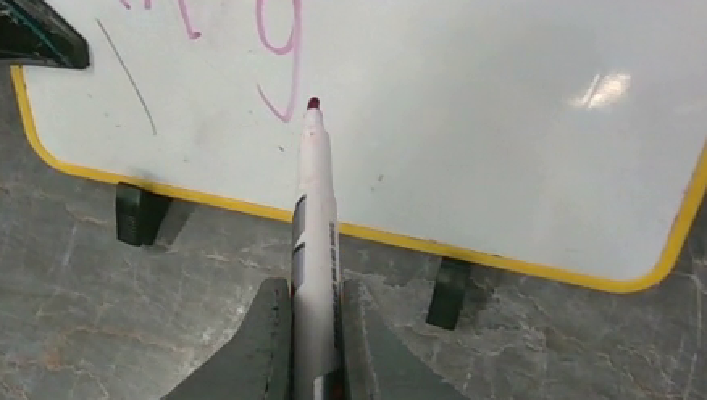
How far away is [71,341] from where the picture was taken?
338 mm

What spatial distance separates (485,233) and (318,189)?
156 mm

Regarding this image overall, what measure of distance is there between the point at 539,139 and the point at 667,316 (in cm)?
11.2

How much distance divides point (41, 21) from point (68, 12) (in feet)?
0.040

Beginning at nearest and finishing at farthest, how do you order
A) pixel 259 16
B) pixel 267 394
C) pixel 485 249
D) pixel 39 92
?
pixel 267 394 < pixel 259 16 < pixel 485 249 < pixel 39 92

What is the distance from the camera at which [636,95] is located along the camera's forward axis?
24.7cm

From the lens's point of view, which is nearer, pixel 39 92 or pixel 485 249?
pixel 485 249

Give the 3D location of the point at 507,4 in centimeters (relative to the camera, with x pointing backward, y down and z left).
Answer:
(-24.3, -6.8, -5.3)

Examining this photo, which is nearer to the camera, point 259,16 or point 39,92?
point 259,16

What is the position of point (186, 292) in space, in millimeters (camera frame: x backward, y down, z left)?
(-339, 46, 82)

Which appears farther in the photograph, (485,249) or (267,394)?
(485,249)

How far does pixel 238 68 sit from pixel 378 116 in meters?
0.061

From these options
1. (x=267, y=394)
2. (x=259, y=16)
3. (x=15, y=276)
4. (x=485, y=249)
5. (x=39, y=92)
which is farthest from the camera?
(x=15, y=276)

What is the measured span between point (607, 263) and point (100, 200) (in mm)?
247

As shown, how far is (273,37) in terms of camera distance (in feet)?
0.902

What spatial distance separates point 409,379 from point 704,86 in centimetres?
19.4

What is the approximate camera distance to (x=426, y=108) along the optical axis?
27.4 cm

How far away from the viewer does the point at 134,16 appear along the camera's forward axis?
0.940ft

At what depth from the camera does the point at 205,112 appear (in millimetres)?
302

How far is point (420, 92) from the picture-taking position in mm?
270

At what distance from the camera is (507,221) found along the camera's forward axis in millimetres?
291

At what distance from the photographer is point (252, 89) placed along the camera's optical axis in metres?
0.290

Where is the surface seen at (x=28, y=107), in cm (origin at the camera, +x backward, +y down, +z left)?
(-32.9, -4.5, 15.7)
